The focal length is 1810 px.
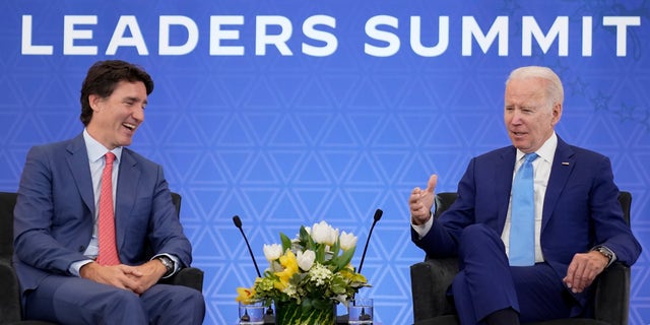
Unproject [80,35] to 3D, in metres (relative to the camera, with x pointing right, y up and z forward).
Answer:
(-1.33, 0.69, 9.86)

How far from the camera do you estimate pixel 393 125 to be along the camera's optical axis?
972 cm

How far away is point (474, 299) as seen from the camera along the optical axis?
242 inches

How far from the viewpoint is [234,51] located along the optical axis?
32.1 ft

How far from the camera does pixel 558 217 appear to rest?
7062 millimetres

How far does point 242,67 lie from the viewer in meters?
9.78

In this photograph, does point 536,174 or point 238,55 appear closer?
point 536,174

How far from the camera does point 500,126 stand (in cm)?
973

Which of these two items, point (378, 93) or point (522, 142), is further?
point (378, 93)

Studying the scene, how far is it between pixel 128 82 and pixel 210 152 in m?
2.52

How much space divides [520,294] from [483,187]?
0.91 m

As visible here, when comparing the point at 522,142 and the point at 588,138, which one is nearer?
the point at 522,142

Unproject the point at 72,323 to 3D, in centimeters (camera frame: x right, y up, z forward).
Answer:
(-89, -57, 637)

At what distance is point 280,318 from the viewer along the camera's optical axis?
19.6 ft

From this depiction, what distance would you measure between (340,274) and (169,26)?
398 centimetres

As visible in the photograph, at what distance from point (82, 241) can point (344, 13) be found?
126 inches

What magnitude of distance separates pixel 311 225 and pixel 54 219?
2.87 m

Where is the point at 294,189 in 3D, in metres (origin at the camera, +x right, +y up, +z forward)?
(-0.17, -0.15, 9.77)

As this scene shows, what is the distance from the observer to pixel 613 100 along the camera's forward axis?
31.7 ft

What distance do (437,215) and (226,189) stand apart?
7.12 ft

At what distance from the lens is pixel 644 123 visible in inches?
378
